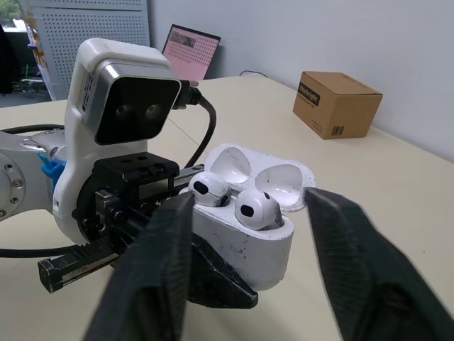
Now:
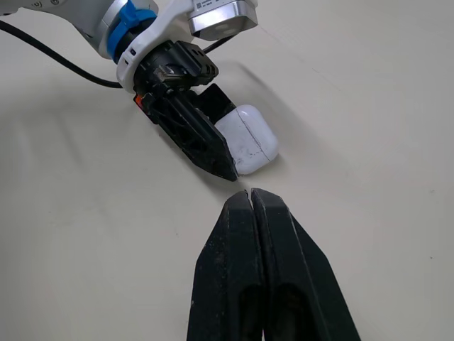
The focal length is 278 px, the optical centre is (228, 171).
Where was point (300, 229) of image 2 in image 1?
on the gripper
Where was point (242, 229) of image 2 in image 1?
on the gripper
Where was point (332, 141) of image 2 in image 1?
[322, 321]
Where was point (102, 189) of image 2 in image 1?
out of view
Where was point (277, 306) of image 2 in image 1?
on the gripper
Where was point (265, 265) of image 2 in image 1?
on the gripper
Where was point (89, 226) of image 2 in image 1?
out of view
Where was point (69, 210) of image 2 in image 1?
out of view
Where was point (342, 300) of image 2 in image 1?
on the gripper
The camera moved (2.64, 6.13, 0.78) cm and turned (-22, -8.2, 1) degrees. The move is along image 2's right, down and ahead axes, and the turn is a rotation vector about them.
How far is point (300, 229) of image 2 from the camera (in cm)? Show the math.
Same point in image 1: it moves with the camera, so can't triangulate
Depth ≈ 7.3 cm
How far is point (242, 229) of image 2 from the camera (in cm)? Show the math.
Same point in image 1: it moves with the camera, so can't triangulate
Depth ≈ 7.0 cm
